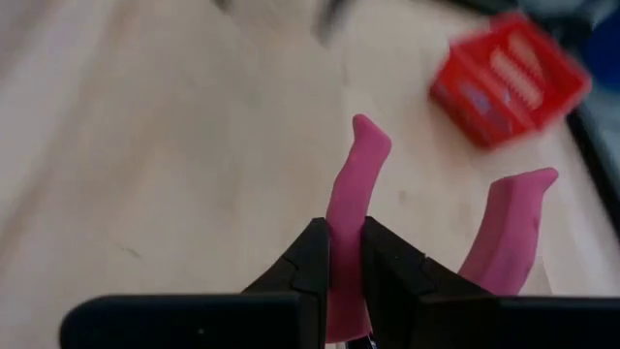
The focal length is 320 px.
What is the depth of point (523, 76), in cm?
33.4
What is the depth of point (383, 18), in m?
0.357
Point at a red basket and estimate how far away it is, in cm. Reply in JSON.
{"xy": [515, 67], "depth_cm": 33.7}
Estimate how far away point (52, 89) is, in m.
0.202
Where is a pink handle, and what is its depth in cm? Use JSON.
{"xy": [354, 184], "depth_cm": 9.9}
